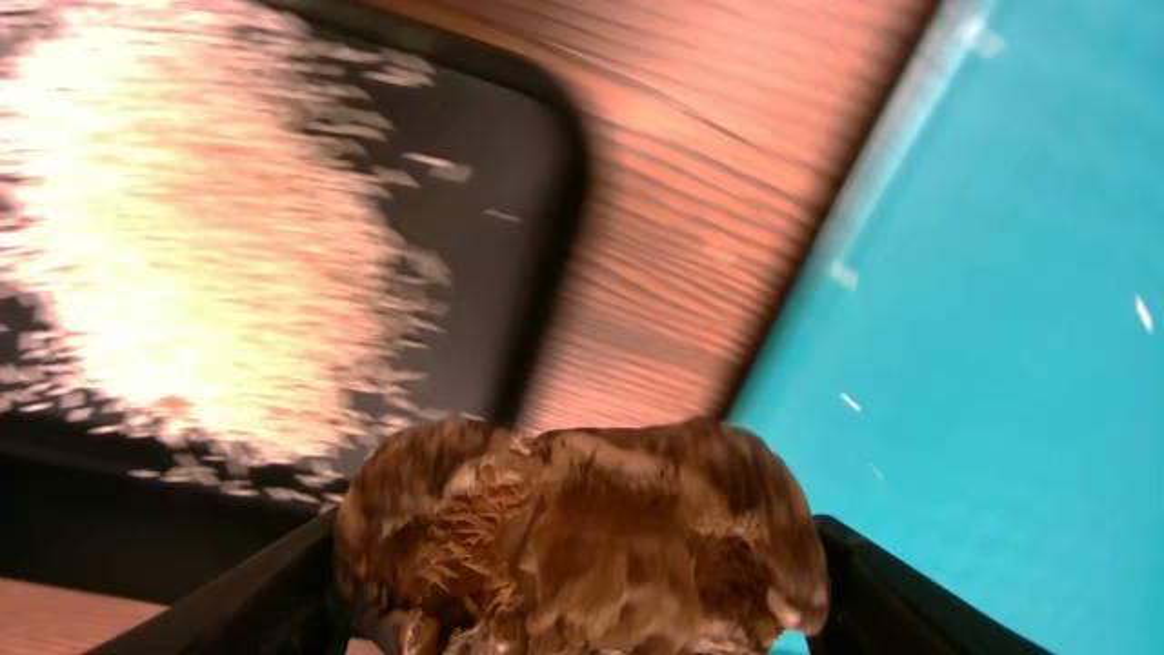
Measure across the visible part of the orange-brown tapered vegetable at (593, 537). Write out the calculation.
Actual size: about 6.3 cm
Endpoints: (337, 541), (815, 534)
Size in the image = sqrt((815 - 337)^2 + (541 - 534)^2) = 478 px
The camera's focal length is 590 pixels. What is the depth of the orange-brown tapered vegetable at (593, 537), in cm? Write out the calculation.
Depth = focal length * actual size / size in the image = 590 * 6.3 / 478 = 7.8 cm
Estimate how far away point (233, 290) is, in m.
0.185
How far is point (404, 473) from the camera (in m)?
0.077
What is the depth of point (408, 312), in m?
0.190
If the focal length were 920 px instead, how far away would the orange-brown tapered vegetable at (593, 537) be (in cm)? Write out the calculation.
Depth = focal length * actual size / size in the image = 920 * 6.3 / 478 = 12.1 cm
